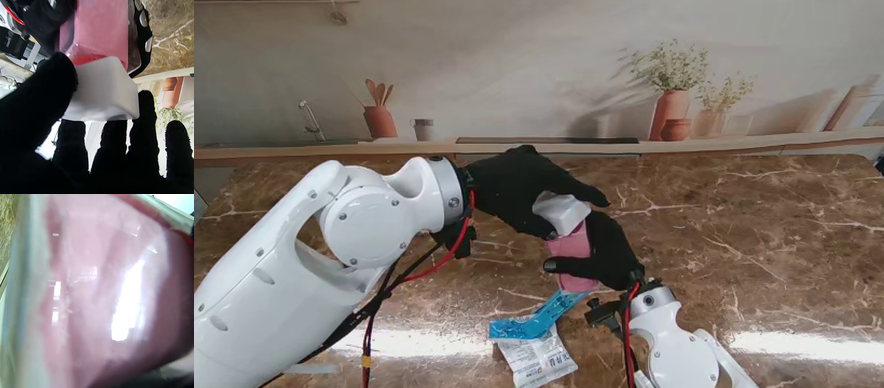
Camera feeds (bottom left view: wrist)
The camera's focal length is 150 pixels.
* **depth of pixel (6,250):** 479mm
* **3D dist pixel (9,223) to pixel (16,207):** 56mm
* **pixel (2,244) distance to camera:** 443mm
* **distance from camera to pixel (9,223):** 443mm
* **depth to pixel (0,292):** 550mm
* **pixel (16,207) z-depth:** 455mm
